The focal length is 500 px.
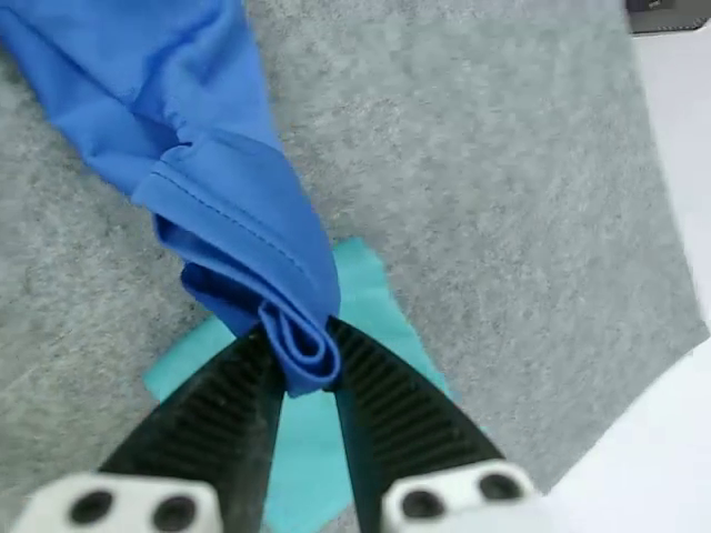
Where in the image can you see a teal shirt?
(323, 443)

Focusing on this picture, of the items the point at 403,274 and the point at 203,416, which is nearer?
the point at 203,416

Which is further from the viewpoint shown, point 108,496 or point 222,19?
point 222,19

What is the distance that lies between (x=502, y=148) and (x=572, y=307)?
0.159m

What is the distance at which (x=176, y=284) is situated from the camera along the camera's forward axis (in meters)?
0.268

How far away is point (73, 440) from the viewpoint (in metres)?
0.268

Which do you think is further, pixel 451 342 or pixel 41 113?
pixel 451 342

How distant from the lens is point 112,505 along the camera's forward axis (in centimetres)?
7.2

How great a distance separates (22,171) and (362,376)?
0.652 ft

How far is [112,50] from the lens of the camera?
0.644 ft

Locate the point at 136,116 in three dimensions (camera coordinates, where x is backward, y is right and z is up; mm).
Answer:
(-206, -87, 59)

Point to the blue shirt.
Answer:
[240,240]

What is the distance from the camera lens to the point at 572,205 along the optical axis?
0.383m

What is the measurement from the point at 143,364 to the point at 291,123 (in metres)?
0.152

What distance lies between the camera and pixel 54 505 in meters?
0.070

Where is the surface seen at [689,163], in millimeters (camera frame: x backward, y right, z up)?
(-691, 463, 133)

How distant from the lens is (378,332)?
31.6cm

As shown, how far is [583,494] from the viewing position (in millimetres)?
474

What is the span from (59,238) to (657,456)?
1.693 ft
